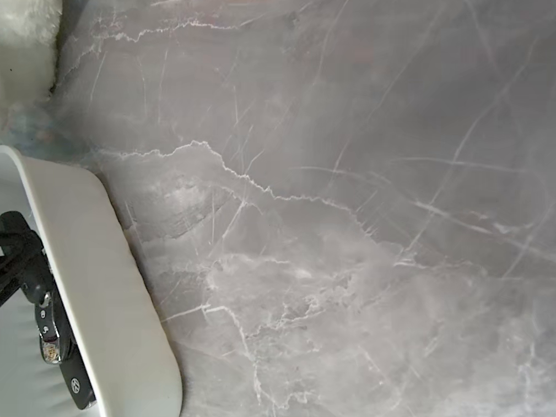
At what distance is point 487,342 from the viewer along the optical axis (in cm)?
15.1

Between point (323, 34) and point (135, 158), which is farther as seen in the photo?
point (135, 158)

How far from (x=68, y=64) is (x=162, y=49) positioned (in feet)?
0.441

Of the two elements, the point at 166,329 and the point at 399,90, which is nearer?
the point at 399,90

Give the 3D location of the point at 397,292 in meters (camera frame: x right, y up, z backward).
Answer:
(0.058, -0.038, -0.175)

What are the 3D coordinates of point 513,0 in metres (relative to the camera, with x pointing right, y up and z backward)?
(0.096, 0.078, -0.154)

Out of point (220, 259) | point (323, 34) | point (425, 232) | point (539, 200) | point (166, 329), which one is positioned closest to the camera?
point (539, 200)

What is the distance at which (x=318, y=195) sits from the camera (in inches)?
7.97

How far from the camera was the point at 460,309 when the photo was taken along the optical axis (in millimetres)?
158

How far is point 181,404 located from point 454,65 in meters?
0.256

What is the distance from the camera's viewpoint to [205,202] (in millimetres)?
253

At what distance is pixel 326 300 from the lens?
7.76 inches

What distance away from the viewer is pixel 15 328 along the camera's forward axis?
0.337 metres

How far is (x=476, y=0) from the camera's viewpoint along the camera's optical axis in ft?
0.532

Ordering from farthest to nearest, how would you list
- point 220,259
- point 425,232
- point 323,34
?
point 220,259 > point 323,34 > point 425,232

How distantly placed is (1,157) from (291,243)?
23.9 cm

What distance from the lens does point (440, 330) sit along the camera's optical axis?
0.163 metres

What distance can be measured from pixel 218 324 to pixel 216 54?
0.537 feet

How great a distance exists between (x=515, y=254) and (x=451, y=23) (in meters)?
0.097

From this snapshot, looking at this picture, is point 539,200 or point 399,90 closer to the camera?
point 539,200

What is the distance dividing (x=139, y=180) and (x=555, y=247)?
267 millimetres

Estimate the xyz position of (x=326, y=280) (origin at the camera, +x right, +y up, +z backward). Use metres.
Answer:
(0.027, -0.037, -0.198)

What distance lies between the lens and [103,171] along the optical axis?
1.063 feet
